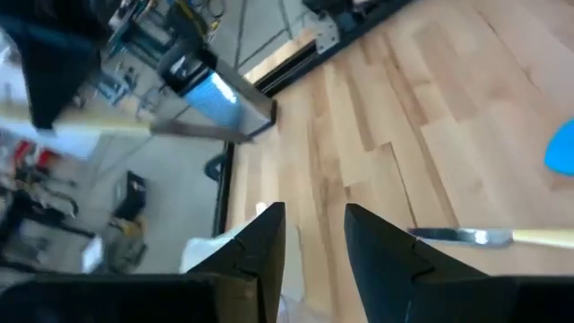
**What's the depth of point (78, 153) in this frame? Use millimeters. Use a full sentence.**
The camera sees point (78, 153) at a depth of 5092 mm.

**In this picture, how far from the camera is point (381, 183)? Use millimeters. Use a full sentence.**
From the viewpoint of this photo, point (381, 183) is 408 mm away.

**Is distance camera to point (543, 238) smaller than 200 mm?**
no

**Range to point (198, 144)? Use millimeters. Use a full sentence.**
Point (198, 144) has a depth from the camera of 2932 mm.

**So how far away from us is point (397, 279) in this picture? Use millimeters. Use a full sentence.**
Looking through the camera, point (397, 279) is about 66 mm away.

